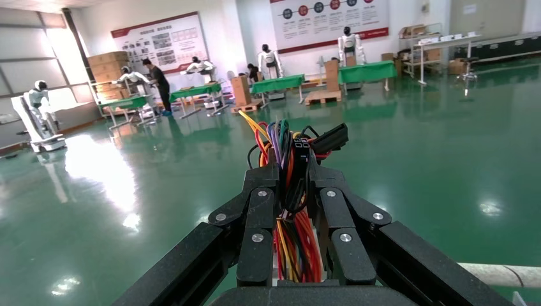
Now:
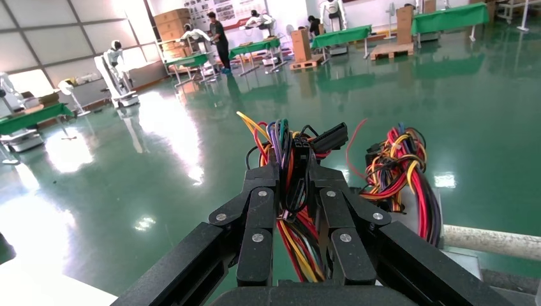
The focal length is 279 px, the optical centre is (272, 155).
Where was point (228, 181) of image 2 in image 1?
[166, 228]
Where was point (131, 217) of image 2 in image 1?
[48, 280]
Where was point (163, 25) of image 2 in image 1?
[98, 67]
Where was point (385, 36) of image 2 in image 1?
[317, 84]
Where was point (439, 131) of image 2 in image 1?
[365, 169]
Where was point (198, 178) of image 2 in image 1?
[134, 226]
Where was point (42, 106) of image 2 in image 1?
out of view
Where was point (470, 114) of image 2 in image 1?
[389, 153]
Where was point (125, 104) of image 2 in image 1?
[48, 148]
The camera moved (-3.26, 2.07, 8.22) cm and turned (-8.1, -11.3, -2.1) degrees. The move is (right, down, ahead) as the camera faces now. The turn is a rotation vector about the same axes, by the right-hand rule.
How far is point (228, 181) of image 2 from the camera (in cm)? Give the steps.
Same point in image 1: (166, 228)
Lens distortion: small
Without the rotation = (166, 228) rotated by (8.1, 11.3, 2.1) degrees = (225, 182)
Disparity in x = 225 − 228 = -3 px, too small to triangulate
Depth by eye ≈ 261.8 cm
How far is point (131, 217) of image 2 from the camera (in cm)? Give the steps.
Same point in image 1: (48, 280)
Lens distortion: small
Without the rotation = (48, 280) rotated by (8.1, 11.3, 2.1) degrees = (132, 218)
Disparity in x = 132 − 131 = 1 px, too small to triangulate
Depth by eye ≈ 238.1 cm
